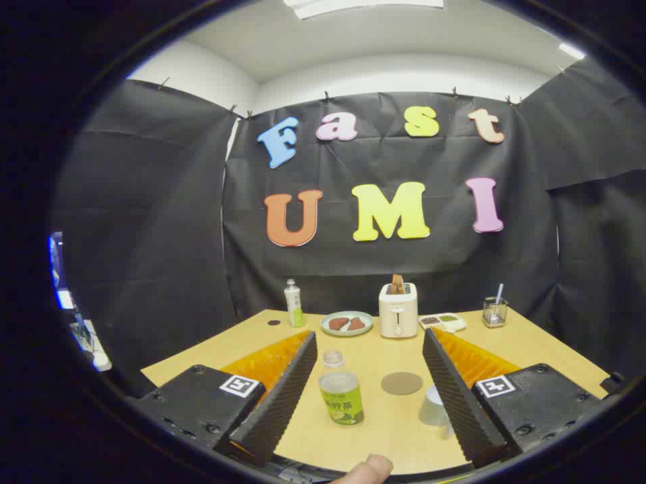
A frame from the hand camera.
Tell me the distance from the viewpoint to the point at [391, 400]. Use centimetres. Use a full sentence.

The point at [391, 400] lies at roughly 30.6 cm from the camera.

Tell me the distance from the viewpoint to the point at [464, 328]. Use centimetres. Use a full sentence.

The point at [464, 328] lies at roughly 57.1 cm from the camera.

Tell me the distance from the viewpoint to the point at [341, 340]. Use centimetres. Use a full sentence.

The point at [341, 340] lies at roughly 63.9 cm from the camera.

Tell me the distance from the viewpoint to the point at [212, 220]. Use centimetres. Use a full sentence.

The point at [212, 220] lies at roughly 106.1 cm from the camera.

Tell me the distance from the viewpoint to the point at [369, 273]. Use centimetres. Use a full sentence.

The point at [369, 273] lies at roughly 91.8 cm from the camera.

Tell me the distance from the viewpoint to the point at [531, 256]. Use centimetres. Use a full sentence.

The point at [531, 256] lies at roughly 67.4 cm from the camera.

